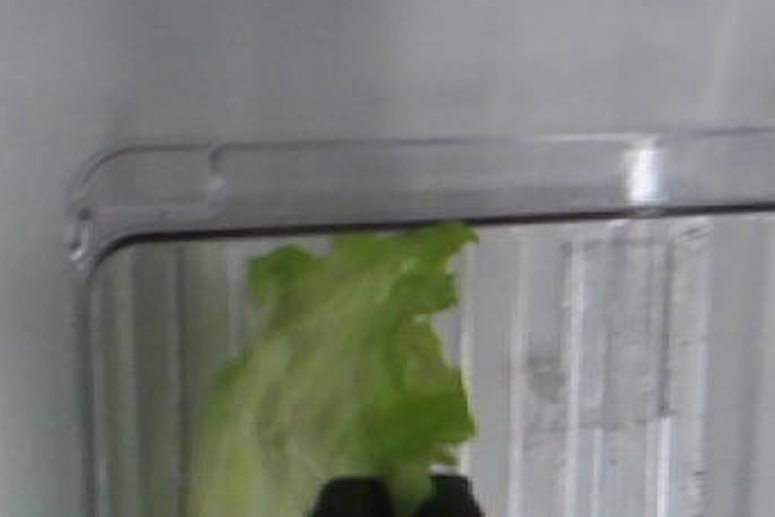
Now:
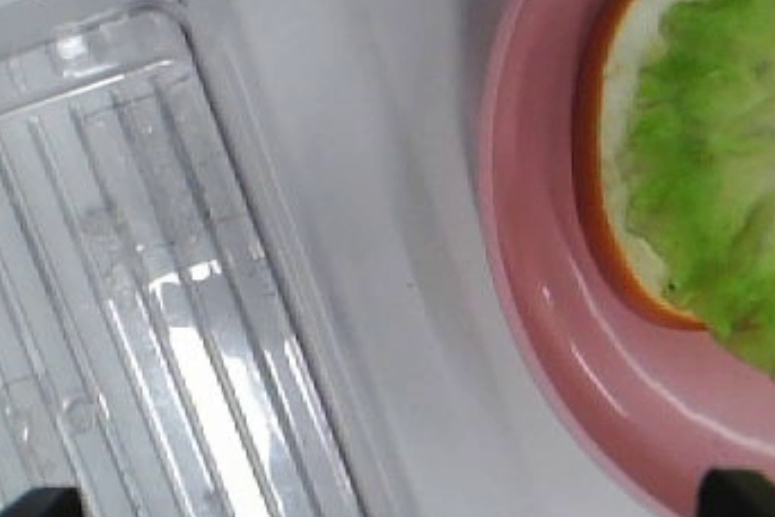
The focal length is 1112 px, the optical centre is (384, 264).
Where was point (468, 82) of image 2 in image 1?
out of view
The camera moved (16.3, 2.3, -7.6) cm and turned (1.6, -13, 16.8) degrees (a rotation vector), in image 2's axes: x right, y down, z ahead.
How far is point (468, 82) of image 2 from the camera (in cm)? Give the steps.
In image 1: out of view, so can't triangulate
Depth ≈ 29.4 cm
